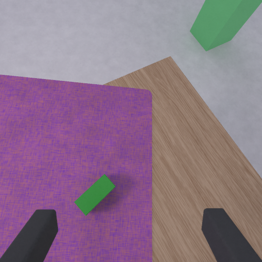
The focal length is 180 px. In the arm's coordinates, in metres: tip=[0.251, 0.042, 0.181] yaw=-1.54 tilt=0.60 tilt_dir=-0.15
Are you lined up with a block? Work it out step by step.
Block: at (94, 194)
Where the gripper would land if it went straight down: (114, 200)
Offset right in the picture ≈ -0.038 m
Offset up in the picture ≈ 0.012 m
Picture right, in the arm's axes = (cos(yaw), sin(yaw)) = (cos(-1.54), sin(-1.54)) = (0.031, -1.000)
Picture up, in the arm's axes = (-sin(yaw), cos(yaw)) = (1.000, 0.031)
Move = offset right × picture right + offset up × picture up = -0.038 × (0.031, -1.000) + 0.012 × (1.000, 0.031) = (0.011, 0.038) m
Target = tip + move = (0.251, 0.042) + (0.011, 0.038) = (0.262, 0.080) m
Length of the move = √(0.011² + 0.038²) = 0.040 m
Lined up (within 0.02 m)? 0.040 ≥ 0.02, so no
